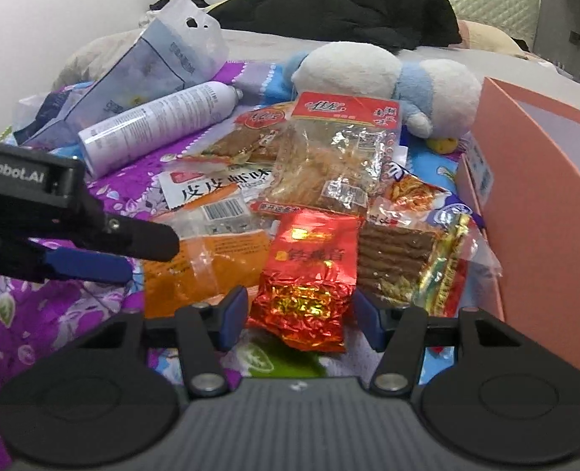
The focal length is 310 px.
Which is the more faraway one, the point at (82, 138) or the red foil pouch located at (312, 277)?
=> The point at (82, 138)
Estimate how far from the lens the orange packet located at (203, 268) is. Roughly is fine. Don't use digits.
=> Eighteen centimetres
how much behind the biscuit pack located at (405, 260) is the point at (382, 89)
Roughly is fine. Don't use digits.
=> Eleven centimetres
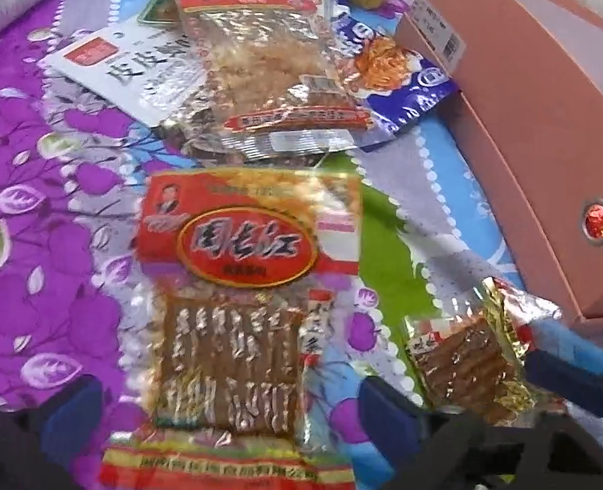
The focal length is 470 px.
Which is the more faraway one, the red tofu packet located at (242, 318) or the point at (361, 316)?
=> The point at (361, 316)
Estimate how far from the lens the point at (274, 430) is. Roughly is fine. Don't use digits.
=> Fourteen centimetres
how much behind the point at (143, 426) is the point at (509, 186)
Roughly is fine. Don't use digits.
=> Fourteen centimetres
